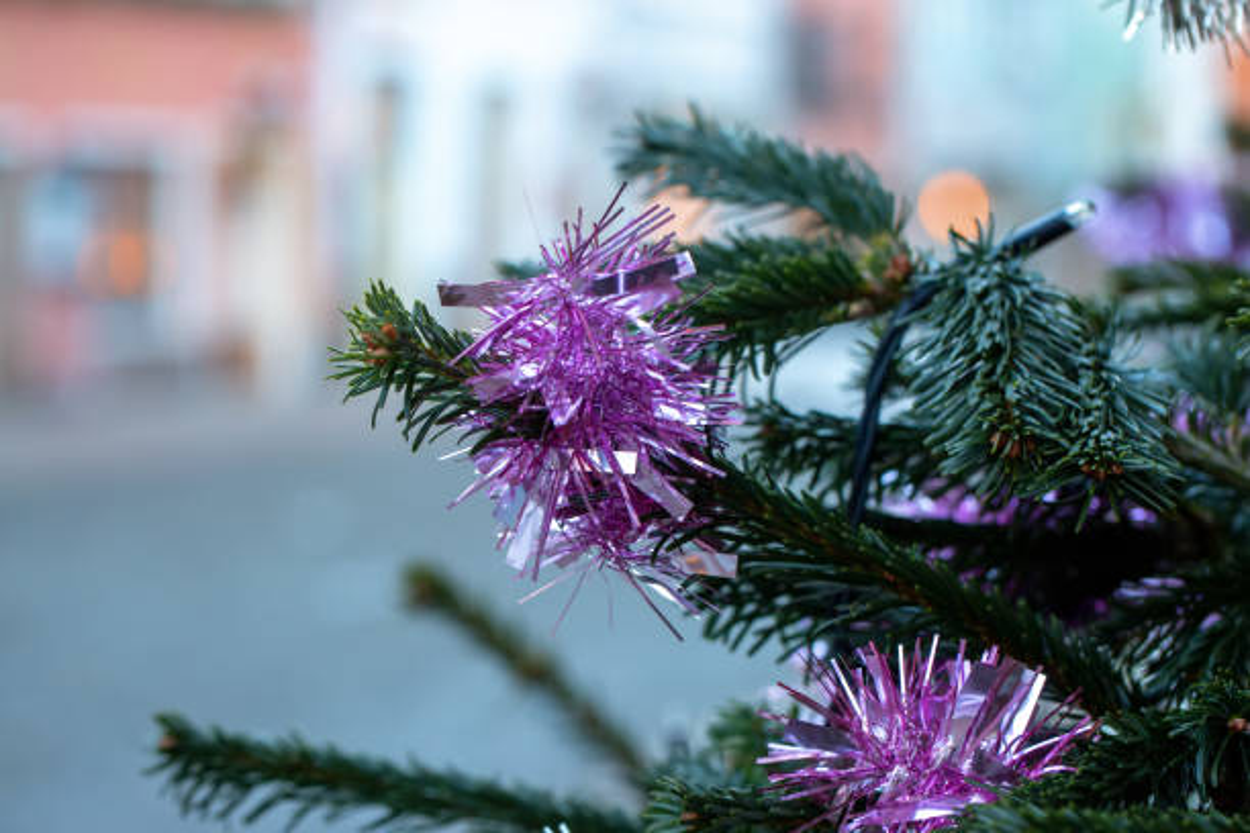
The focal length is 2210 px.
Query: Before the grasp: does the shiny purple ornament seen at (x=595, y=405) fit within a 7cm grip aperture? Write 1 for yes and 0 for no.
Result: 0
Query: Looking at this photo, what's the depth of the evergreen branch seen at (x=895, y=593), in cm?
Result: 58.8cm
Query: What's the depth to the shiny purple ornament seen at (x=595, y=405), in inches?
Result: 21.6in
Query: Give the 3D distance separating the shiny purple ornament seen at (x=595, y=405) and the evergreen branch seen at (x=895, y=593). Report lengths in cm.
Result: 10.2cm
